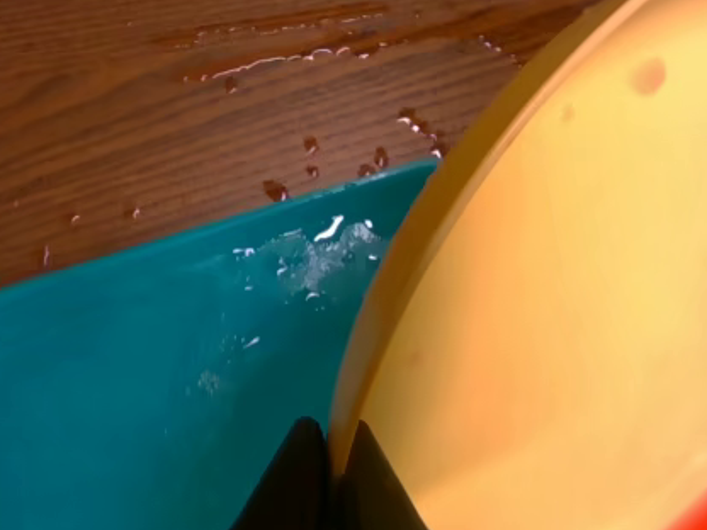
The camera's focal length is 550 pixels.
* **estimated depth of the plate located at (600, 284):** 110mm
* **the surface at (111, 16) z-depth:** 310mm
* **nearer to lens (the surface at (624, 383) / the surface at (425, 131)):** The surface at (624, 383)
* **the surface at (111, 259) vs the surface at (668, 175) farther:** The surface at (111, 259)
* **the surface at (11, 0) camera distance:** 304mm
* **the surface at (97, 197) observed depth:** 300mm
